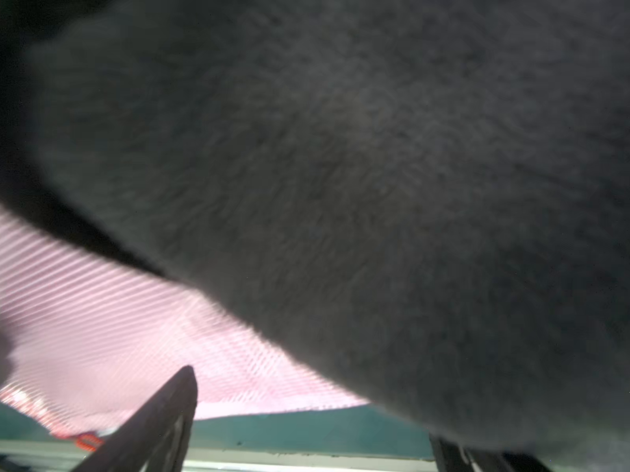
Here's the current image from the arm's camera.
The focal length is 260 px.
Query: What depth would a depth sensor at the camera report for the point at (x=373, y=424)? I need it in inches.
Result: Depth: 5.4 inches.
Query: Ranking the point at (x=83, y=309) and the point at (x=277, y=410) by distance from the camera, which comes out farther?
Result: The point at (x=277, y=410), I'd say.
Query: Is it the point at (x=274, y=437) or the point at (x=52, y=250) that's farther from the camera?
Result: It would be the point at (x=274, y=437).
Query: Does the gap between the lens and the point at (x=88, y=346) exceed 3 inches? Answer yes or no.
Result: yes
